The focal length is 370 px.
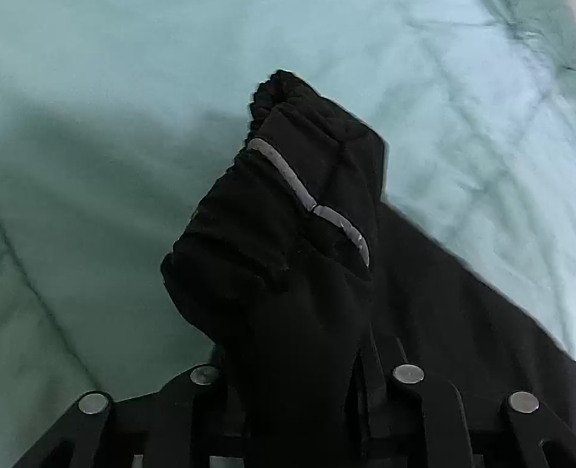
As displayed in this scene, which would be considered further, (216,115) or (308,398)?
(216,115)

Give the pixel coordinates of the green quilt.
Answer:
(107,3)

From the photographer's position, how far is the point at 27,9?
0.12 meters

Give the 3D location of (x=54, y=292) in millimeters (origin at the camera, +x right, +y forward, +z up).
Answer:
(-94, 129, -25)

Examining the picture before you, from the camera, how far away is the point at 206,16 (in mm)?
172

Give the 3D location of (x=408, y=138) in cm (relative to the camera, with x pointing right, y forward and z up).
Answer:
(8.2, 23.9, 6.4)

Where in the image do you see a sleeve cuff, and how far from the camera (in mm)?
(295,216), 100 mm

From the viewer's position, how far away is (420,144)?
244mm

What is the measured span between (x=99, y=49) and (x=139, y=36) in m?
0.02

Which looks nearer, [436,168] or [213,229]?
[213,229]

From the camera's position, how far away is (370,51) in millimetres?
234

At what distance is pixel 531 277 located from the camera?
0.27 meters

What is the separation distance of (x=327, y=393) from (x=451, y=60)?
1.038ft

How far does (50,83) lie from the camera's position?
13.1cm

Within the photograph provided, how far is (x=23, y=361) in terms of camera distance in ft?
0.39

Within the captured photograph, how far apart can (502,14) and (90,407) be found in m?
0.67

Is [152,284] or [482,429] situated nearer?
[482,429]

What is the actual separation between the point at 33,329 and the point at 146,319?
0.05m

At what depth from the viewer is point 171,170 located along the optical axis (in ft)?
0.52
